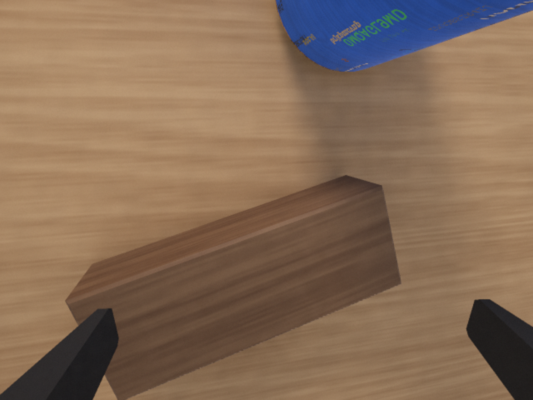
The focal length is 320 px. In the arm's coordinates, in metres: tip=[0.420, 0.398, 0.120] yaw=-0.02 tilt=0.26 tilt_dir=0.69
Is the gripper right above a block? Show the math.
Block: pixel (239, 281)
Going straight down, the gripper lands at: (268, 271)
Error right in the image ≈ -0.012 m
Error up in the image ≈ -0.003 m
Image right, in the arm's axes = (cos(yaw), sin(yaw)) = (cos(-0.02), sin(-0.02)) = (1.000, -0.020)
Image up, in the arm's axes = (-sin(yaw), cos(yaw)) = (0.020, 1.000)
Move = error right * image right + error up * image up = -0.012 * (1.000, -0.020) + (-0.003) * (0.020, 1.000) = (-0.012, -0.003) m
New position = tip + move = (0.420, 0.398) + (-0.012, -0.003) = (0.408, 0.395) m
Length of the move = sqrt((-0.012)^2 + (-0.003)^2) = 0.012 m
Lined up (within 0.02 m)? 0.012 < 0.02, so yes
